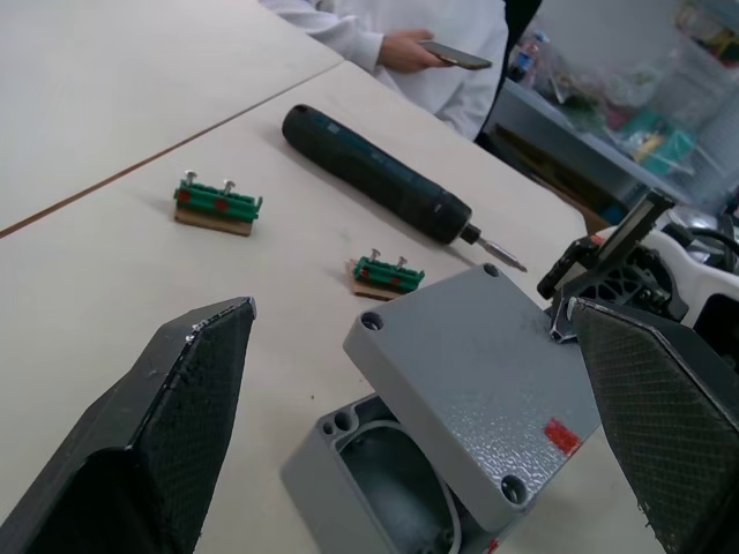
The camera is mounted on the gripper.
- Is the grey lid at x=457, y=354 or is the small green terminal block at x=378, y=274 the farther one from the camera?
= small green terminal block
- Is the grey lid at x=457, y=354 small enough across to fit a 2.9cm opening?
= no
